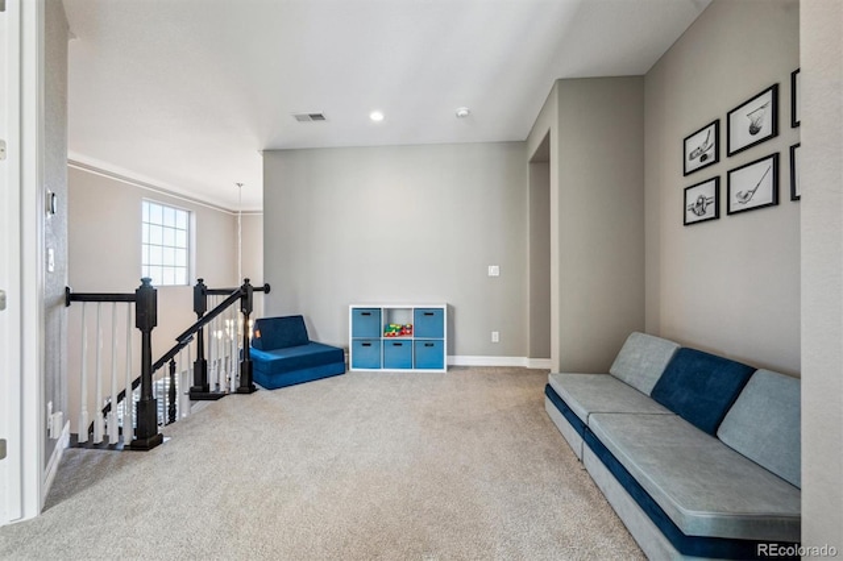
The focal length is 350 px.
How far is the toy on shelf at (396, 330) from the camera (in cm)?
415.2
